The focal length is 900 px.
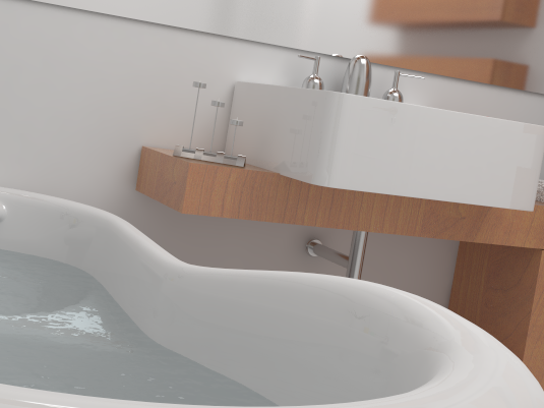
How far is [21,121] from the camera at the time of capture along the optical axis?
2274 millimetres

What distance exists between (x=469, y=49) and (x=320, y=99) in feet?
3.10

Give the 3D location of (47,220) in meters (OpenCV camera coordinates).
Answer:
(-0.54, 0.04, 2.14)

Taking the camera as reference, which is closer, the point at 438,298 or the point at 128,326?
the point at 128,326

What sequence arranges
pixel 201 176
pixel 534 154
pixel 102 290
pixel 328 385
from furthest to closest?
pixel 534 154
pixel 201 176
pixel 102 290
pixel 328 385

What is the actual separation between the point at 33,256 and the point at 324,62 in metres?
1.05

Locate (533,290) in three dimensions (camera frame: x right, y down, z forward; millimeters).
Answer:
(739, 243, 2666)

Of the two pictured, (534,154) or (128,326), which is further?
(534,154)

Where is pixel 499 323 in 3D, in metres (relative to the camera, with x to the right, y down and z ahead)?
(0.67, 0.35, 2.78)

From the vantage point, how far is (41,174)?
2.32 meters

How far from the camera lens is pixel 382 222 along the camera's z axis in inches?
94.0

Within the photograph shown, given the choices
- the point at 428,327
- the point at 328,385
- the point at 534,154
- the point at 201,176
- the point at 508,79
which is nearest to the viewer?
the point at 428,327

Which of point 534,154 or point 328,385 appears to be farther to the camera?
point 534,154

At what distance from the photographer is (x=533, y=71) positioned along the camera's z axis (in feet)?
9.77

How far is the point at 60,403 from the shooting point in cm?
60

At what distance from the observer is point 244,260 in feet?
8.64

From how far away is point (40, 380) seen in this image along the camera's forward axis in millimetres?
1270

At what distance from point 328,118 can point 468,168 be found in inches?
15.9

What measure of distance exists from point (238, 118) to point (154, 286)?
37.1 inches

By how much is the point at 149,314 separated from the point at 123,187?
0.87m

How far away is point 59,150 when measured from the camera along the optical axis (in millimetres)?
2332

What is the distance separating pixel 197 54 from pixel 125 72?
0.21 meters

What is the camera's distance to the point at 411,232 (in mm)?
2435
